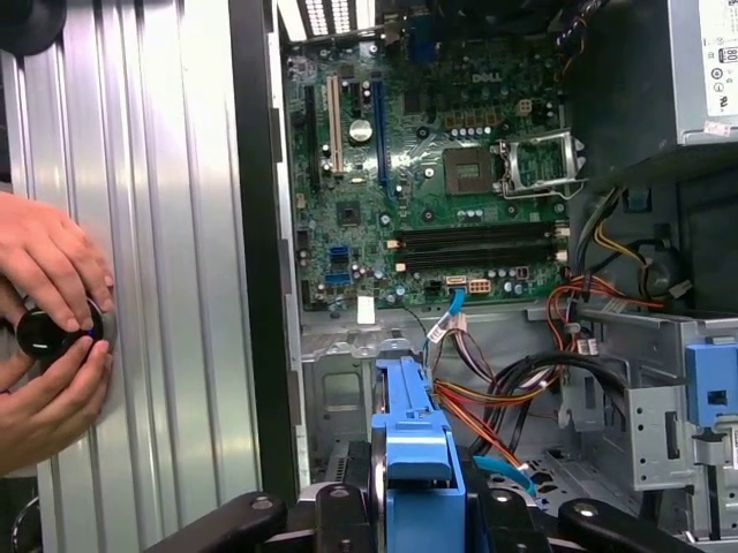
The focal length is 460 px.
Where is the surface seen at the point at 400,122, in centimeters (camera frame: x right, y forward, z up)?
(2.9, 41.1, 14.4)

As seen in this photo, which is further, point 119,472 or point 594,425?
point 119,472

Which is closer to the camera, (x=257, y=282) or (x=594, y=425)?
(x=257, y=282)

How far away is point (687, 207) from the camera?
1.322ft

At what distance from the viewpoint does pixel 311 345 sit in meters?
0.336

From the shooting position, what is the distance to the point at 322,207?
16.19 inches

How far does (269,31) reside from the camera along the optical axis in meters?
0.260

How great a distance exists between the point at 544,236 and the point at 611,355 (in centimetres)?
11.6

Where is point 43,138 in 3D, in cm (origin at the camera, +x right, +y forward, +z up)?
(-31.3, 43.3, 13.8)

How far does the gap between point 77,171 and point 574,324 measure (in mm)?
476

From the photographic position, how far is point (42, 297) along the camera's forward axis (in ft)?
1.200

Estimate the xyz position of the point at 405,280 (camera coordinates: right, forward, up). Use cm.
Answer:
(3.3, 40.9, 0.1)

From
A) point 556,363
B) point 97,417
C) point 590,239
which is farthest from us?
point 97,417

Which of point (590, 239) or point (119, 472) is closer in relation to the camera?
point (590, 239)

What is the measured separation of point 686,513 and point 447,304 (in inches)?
8.70

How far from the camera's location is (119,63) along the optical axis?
0.432 meters

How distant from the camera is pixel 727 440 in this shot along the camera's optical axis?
26.5 cm

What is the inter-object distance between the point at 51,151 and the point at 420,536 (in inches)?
19.17

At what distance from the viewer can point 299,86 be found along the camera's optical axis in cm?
41.0

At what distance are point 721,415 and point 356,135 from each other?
13.09 inches

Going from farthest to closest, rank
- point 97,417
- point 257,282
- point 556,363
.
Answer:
1. point 97,417
2. point 556,363
3. point 257,282

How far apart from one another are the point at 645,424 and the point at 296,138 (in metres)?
0.344

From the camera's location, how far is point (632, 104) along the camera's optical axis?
1.017ft
